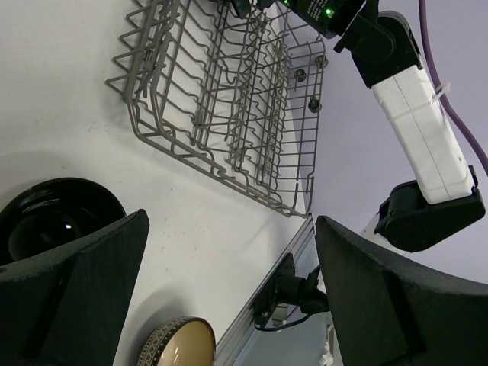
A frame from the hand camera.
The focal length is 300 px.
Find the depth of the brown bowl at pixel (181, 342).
approx. 396 millimeters
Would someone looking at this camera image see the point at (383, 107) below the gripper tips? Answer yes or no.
no
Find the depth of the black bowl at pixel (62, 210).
approx. 265 millimeters
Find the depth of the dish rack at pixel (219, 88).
approx. 506 millimeters
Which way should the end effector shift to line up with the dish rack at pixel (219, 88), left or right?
left
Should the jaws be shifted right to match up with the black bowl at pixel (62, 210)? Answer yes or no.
no
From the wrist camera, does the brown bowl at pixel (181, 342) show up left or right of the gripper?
left
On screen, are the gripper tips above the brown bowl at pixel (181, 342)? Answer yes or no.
yes
